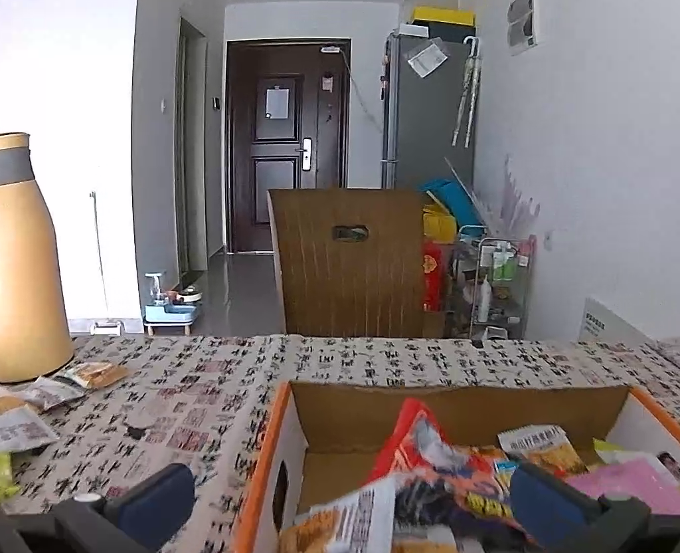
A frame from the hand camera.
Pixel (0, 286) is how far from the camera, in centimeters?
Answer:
50.2 cm.
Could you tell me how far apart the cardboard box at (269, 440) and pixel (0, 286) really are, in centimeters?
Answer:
42.4 cm.
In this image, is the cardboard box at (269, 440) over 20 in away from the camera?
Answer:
No.
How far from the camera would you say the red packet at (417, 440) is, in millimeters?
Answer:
298 mm.
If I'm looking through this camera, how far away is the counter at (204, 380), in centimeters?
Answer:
55.9 cm.
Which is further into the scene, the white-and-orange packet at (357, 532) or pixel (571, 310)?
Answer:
Pixel (571, 310).
